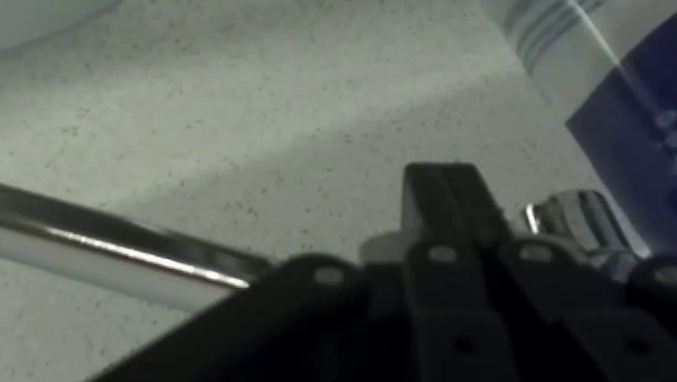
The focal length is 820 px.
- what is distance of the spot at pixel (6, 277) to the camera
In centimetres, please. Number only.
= 33.7
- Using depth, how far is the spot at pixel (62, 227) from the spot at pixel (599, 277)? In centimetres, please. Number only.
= 11.1
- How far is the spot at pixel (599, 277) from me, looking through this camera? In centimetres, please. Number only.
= 12.6
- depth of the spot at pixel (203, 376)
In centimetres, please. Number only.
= 10.0
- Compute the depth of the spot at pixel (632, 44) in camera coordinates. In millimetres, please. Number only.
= 216
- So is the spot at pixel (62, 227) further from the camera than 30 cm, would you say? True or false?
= false
